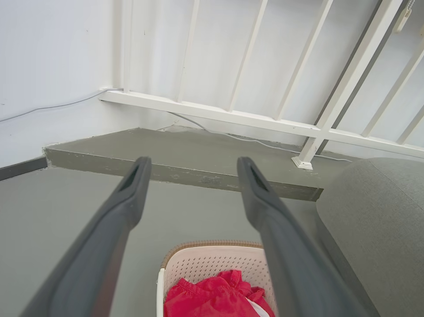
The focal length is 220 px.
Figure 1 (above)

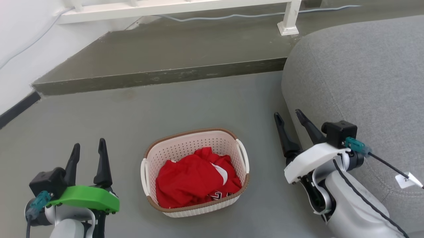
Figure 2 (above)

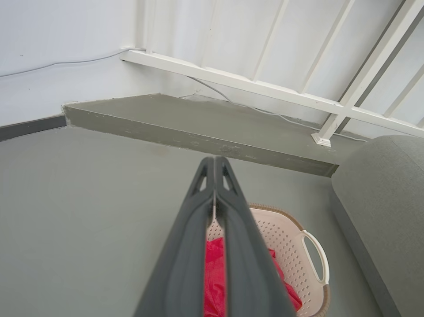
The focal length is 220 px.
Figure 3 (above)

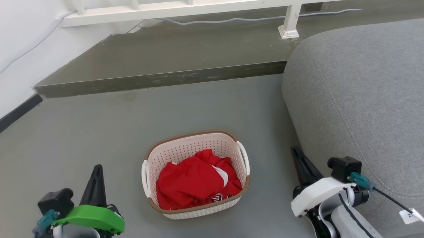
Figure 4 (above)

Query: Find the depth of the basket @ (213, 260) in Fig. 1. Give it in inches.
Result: 19.4
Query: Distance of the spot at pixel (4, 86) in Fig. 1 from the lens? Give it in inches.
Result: 18.5
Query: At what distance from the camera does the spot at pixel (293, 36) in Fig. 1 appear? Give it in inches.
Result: 35.1
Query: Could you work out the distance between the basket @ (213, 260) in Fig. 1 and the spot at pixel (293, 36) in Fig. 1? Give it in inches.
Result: 35.1
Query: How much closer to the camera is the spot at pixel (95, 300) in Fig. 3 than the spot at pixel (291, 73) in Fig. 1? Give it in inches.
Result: 22.8
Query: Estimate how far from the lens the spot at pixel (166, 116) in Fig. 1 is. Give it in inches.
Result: 39.0
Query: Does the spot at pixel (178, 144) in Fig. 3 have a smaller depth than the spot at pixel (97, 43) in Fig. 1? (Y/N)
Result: N
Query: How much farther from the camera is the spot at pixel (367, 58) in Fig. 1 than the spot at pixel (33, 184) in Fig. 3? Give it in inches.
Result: 8.4
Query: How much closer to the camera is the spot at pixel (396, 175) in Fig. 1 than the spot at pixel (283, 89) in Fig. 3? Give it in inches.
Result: 9.8
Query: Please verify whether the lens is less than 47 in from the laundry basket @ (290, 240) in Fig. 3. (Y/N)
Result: Y
